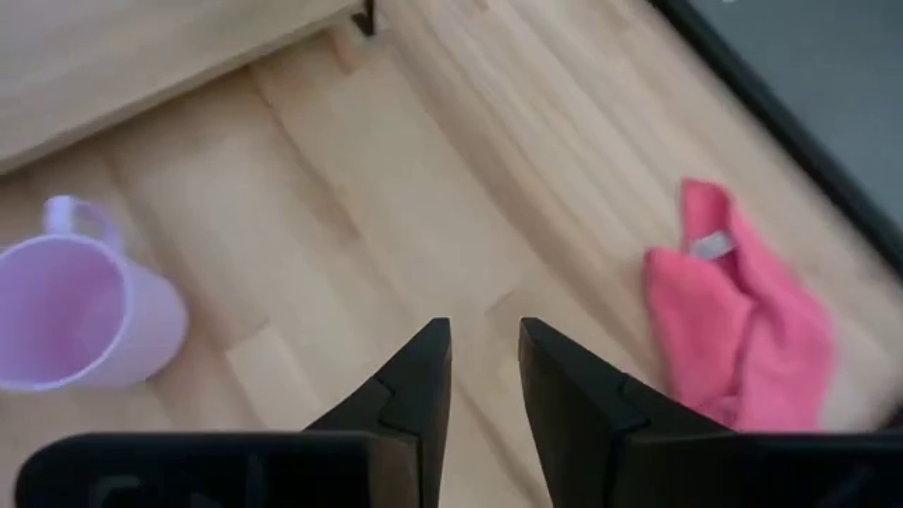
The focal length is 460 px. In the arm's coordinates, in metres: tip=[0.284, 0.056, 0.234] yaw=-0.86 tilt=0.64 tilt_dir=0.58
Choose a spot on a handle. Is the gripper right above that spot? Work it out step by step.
Handle: at (67, 209)
Going straight down, the gripper lands at: (429, 371)
Error right in the image ≈ -0.228 m
Error up in the image ≈ 0.091 m
Image right, in the arm's axes = (cos(yaw), sin(yaw)) = (cos(-0.86), sin(-0.86)) = (0.652, -0.758)
Image up, in the arm's axes = (-sin(yaw), cos(yaw)) = (0.758, 0.652)
Move = error right · image right + error up · image up = -0.228 · (0.652, -0.758) + 0.091 · (0.758, 0.652) = (-0.080, 0.232) m
Goal = tip + move = (0.284, 0.056) + (-0.080, 0.232) = (0.204, 0.288) m
Length of the move = √((-0.080)² + 0.232²) = 0.245 m
Lined up (within 0.02 m)? 0.245 ≥ 0.02, so no
